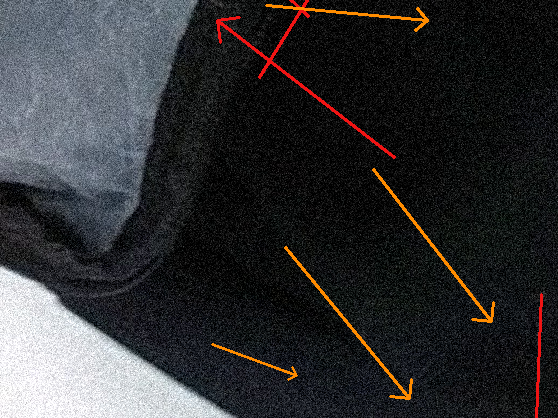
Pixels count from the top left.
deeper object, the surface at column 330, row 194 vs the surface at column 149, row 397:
The surface at column 149, row 397
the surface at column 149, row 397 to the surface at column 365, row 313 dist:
21.4 centimetres
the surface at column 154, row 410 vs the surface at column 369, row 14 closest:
The surface at column 369, row 14
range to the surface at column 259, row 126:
21.3 centimetres
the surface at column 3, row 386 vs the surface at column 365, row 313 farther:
The surface at column 3, row 386
